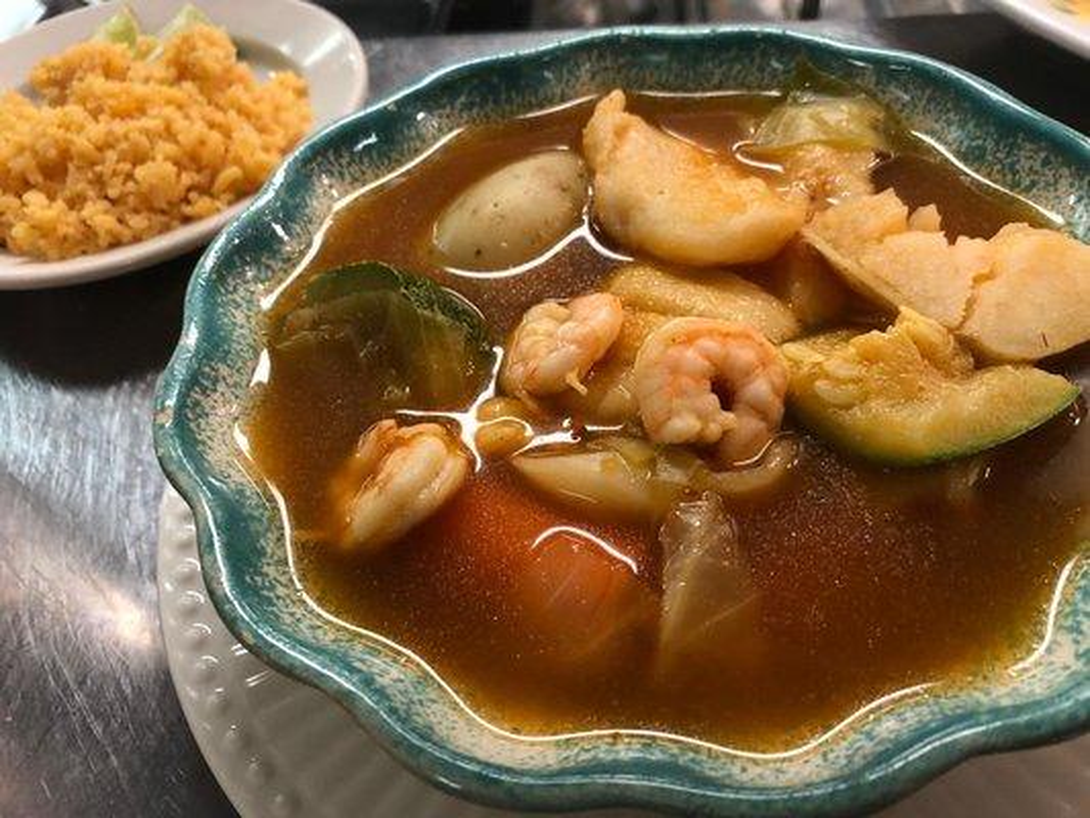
width of the green vegetable slice at (x=915, y=393): 32 millimetres
breadth of the white vegetable chunk at (x=706, y=587): 19 millimetres
the green vegetable slice at (x=915, y=393) overall length: 60 millimetres
width of the cooked shrimp in broth at (x=710, y=383): 33 millimetres
depth of the white vegetable chunk at (x=706, y=587): 350 millimetres
